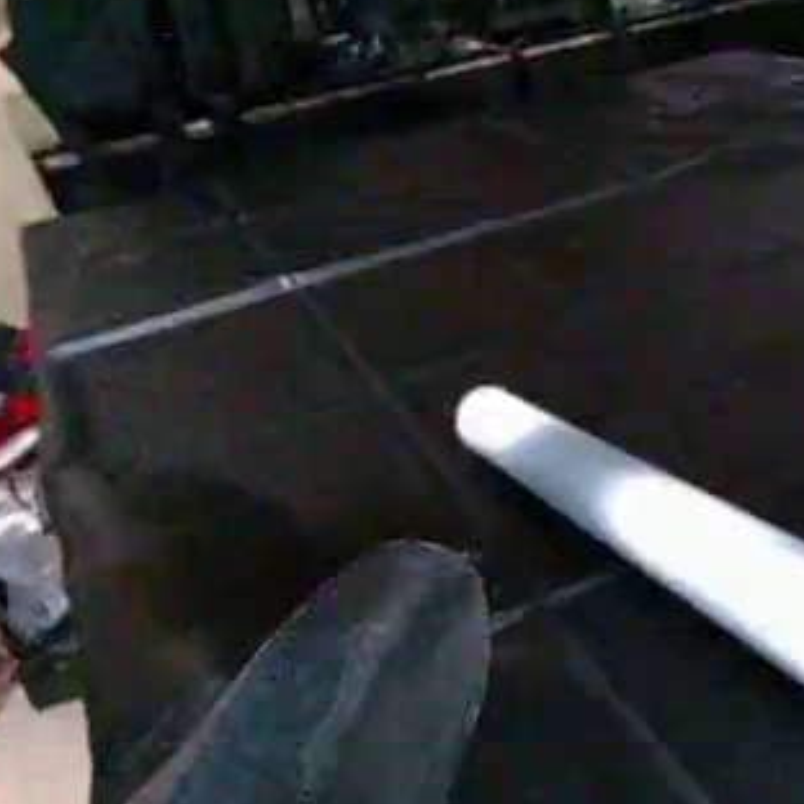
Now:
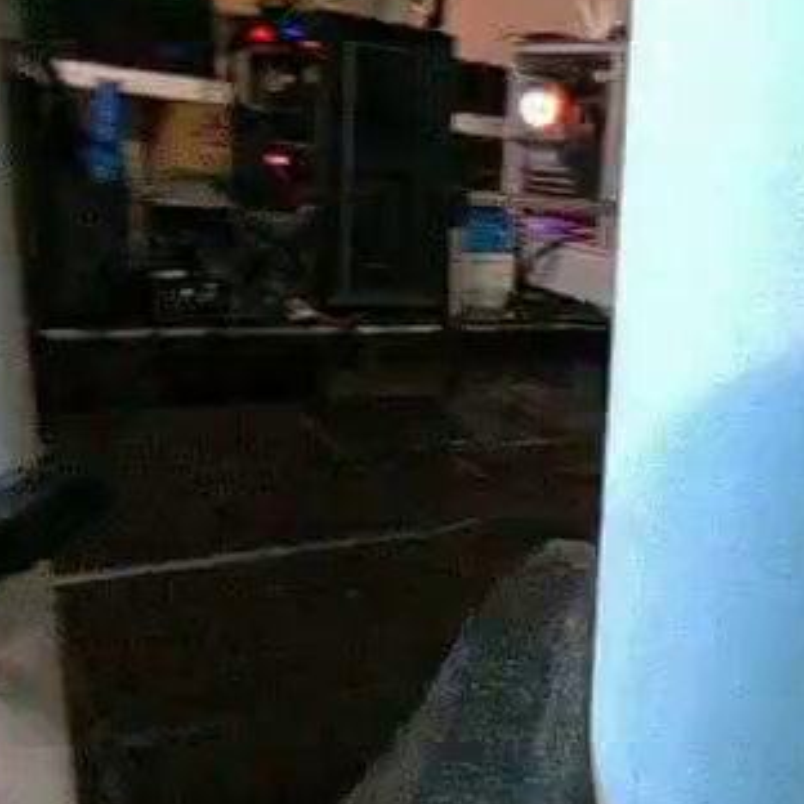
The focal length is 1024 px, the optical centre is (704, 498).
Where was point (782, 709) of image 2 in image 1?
out of view
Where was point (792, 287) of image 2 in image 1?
out of view
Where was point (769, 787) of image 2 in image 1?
out of view
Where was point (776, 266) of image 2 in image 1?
out of view
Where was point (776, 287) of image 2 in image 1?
out of view
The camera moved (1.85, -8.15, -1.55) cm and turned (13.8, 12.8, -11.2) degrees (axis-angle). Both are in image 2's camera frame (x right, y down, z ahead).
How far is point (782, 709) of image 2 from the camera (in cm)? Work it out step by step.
In image 1: out of view, so can't triangulate
Depth ≈ 6.2 cm
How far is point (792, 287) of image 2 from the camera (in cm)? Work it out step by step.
In image 1: out of view, so can't triangulate
Depth ≈ 5.4 cm
